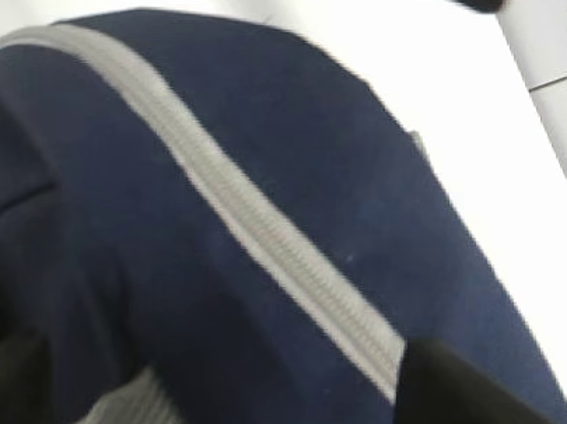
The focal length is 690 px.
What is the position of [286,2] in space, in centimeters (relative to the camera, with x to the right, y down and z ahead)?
(0.2, -15.2, 50.5)

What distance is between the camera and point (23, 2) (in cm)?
36.4

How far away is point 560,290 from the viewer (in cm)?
64.4

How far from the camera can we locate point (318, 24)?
1.712 feet

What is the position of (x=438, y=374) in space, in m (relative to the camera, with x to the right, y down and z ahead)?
(0.023, 0.024, 0.104)

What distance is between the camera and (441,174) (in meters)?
0.571

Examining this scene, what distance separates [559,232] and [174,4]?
425 mm

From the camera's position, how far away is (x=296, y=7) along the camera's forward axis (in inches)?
20.09

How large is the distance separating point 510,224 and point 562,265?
0.079 meters

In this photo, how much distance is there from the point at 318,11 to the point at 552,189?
0.999 ft

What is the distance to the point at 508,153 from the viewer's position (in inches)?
25.55

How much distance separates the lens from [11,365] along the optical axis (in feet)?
0.317

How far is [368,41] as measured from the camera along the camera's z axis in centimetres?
55.6

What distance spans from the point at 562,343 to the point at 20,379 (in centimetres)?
60.5

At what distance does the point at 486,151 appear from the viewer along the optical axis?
0.624 metres

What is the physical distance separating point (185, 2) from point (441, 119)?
0.827ft

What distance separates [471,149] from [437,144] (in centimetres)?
4.6

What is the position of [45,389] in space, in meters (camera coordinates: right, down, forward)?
(-0.037, 0.028, 0.104)
